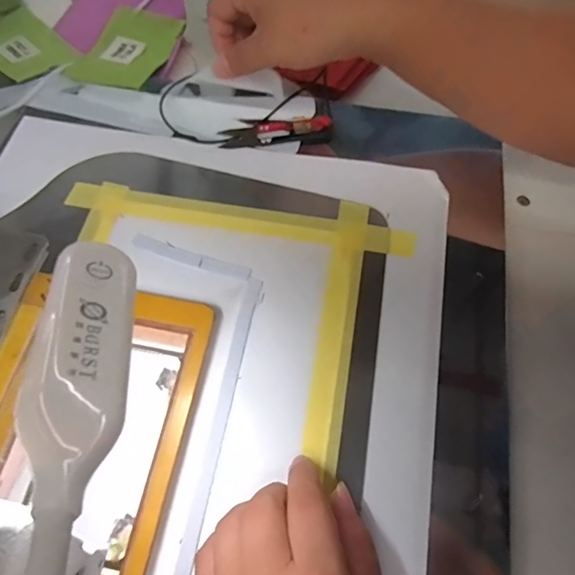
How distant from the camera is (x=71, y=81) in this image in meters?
0.45

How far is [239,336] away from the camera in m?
0.34

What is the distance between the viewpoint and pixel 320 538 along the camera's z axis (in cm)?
22.0

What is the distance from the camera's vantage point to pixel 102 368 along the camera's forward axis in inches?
5.55

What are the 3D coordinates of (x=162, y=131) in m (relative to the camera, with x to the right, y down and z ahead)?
(-0.116, -0.144, 0.416)

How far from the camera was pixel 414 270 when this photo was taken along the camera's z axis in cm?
35.7

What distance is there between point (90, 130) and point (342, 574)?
409 mm

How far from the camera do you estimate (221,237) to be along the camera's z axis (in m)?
0.37

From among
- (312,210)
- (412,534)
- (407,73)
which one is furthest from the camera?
(312,210)

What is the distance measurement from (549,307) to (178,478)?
1.015ft

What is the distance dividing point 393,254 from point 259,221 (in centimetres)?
11.4

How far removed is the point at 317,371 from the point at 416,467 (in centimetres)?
9.1

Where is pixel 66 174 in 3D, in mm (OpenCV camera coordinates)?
(-195, -99, 397)

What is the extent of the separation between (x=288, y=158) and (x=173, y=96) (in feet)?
0.43

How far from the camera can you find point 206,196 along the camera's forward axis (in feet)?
1.28

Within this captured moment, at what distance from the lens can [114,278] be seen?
172mm

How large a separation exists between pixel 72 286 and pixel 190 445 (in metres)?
0.18

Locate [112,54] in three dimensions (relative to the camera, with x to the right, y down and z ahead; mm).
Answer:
(-185, -246, 475)

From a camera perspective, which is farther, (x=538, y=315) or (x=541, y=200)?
(x=541, y=200)

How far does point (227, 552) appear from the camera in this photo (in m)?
0.23

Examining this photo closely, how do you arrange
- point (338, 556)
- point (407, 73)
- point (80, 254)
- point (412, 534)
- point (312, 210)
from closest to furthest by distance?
point (80, 254)
point (338, 556)
point (412, 534)
point (407, 73)
point (312, 210)

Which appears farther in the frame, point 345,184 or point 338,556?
point 345,184

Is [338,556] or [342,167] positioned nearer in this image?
[338,556]
